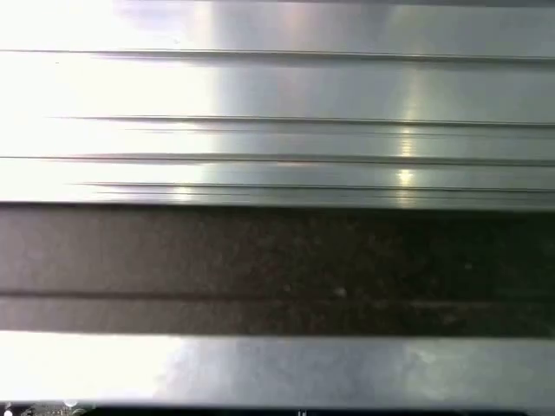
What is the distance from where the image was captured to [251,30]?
19.4 cm

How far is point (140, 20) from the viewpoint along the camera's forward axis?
7.71 inches

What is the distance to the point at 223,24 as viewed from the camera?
19.5cm

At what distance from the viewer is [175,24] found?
196 mm

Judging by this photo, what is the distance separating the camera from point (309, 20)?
191 mm

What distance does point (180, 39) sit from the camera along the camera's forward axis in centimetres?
19.6

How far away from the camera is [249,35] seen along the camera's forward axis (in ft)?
0.64

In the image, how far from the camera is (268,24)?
0.634 feet
